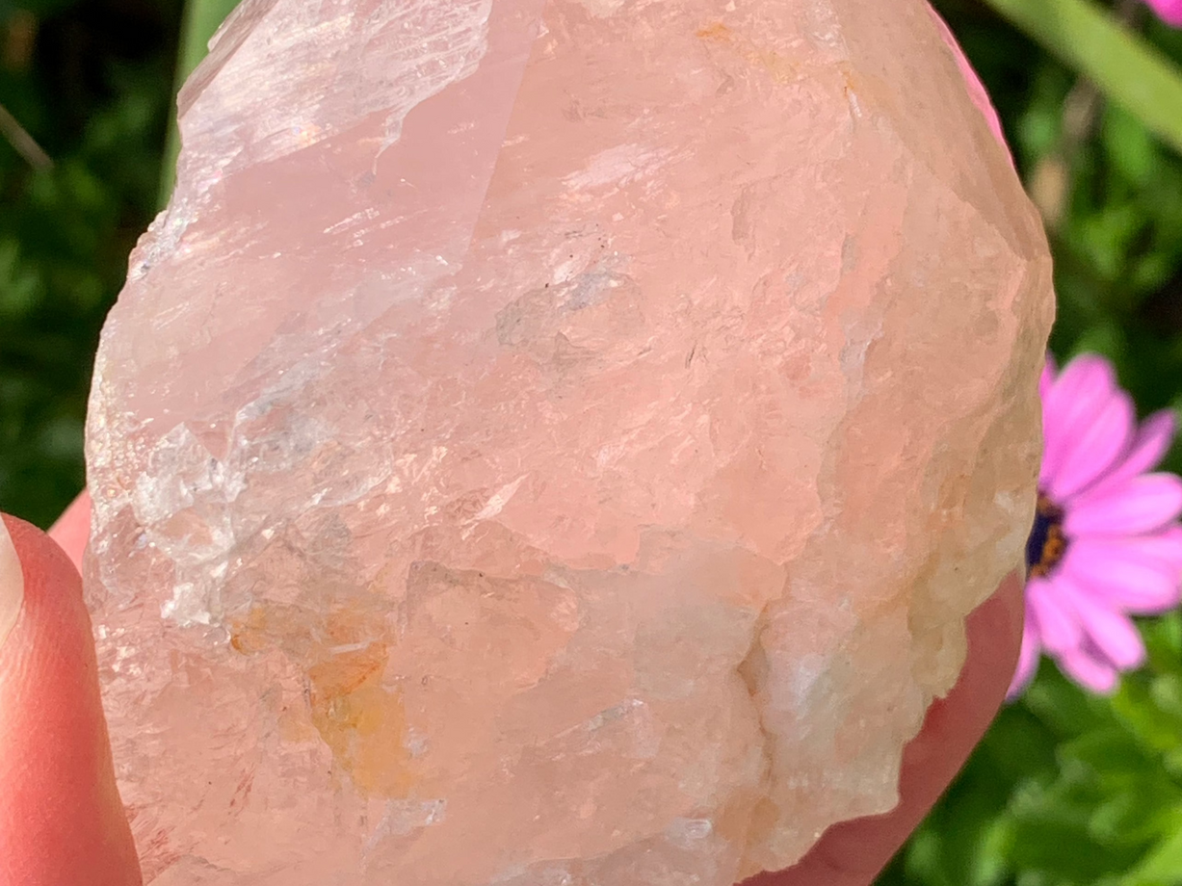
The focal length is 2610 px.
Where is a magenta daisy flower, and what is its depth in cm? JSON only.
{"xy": [1099, 527], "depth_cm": 35.6}
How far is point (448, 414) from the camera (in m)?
0.28
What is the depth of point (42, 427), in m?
0.45
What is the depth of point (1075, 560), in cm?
35.7
